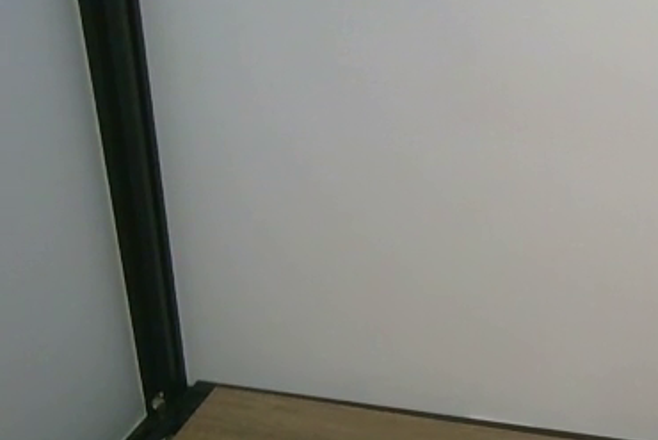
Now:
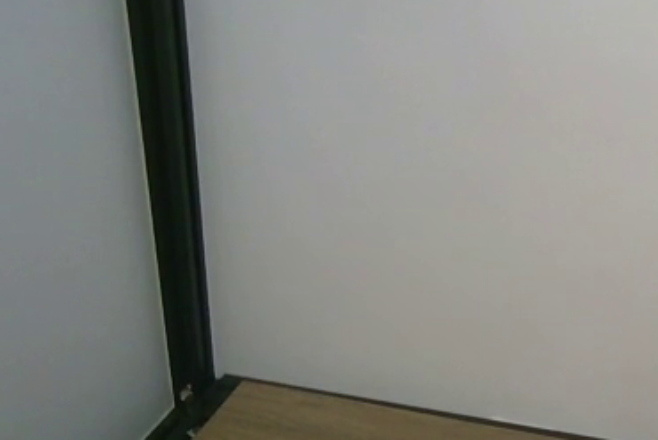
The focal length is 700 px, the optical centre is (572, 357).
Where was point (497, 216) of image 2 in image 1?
[468, 213]
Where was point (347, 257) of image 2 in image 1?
[318, 258]
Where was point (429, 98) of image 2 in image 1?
[395, 95]
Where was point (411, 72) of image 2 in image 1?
[376, 69]
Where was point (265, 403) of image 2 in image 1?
[239, 409]
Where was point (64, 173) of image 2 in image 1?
[20, 180]
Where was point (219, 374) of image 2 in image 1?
[192, 381]
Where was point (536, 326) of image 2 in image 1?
[511, 323]
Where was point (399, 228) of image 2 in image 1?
[369, 228]
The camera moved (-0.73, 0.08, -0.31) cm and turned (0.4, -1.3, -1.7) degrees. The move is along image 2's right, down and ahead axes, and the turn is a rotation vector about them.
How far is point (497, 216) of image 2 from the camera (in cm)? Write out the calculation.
Same point in image 1: (468, 213)
Lens distortion: small
Corrected for the turn = (468, 213) rotated by (-0.4, 1.3, 1.7) degrees = (489, 216)
Disparity in x = 489 - 497 = -8 px, too small to triangulate
Estimated depth: about 61.5 cm
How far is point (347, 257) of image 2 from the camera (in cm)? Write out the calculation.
Same point in image 1: (318, 258)
Lens distortion: small
Corrected for the turn = (318, 258) rotated by (-0.4, 1.3, 1.7) degrees = (339, 257)
Disparity in x = 339 - 347 = -8 px, too small to triangulate
Estimated depth: about 63.9 cm
